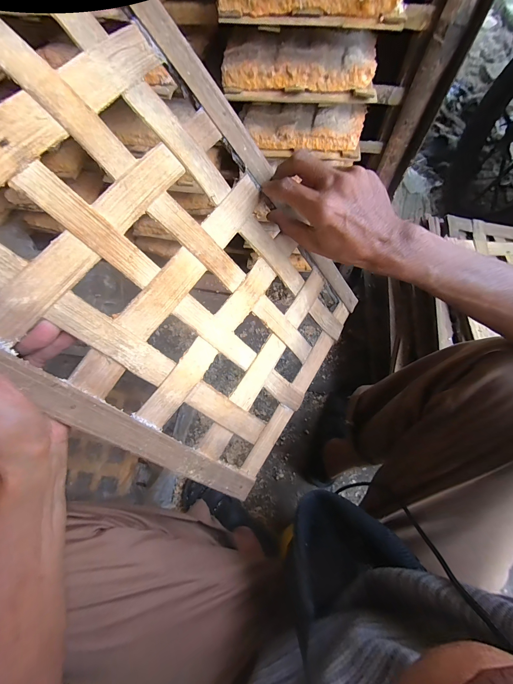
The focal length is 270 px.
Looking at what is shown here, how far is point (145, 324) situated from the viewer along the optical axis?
25.0 centimetres

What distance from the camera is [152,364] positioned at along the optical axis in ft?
0.84

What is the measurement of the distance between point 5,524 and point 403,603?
0.36 metres

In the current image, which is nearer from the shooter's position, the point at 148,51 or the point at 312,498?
the point at 148,51

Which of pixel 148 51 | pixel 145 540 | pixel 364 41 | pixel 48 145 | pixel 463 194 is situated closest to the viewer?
pixel 48 145

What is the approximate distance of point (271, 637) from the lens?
0.34m

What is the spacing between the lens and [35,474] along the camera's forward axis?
191 millimetres

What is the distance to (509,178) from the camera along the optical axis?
1.11 m

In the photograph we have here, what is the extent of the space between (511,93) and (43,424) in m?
1.49

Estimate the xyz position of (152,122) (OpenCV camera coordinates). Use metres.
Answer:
(-0.092, -0.194, 0.235)

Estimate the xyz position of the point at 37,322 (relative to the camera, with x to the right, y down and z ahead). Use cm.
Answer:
(-16.8, -1.5, 20.3)

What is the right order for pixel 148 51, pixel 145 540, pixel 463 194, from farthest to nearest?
pixel 463 194, pixel 145 540, pixel 148 51

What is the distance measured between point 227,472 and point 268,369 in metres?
0.13

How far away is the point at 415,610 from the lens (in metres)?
0.26

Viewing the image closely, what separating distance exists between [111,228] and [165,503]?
2.122 ft

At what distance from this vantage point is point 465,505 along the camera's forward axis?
32.7 cm

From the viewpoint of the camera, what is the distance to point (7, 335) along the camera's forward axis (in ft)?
0.64

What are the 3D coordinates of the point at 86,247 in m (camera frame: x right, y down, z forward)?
(-0.138, -0.077, 0.215)

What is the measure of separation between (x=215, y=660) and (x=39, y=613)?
239mm

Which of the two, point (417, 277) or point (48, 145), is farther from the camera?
point (417, 277)

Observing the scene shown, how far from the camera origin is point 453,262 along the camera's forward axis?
0.27 m

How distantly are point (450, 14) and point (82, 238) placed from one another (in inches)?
20.26

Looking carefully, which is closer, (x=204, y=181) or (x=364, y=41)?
(x=204, y=181)
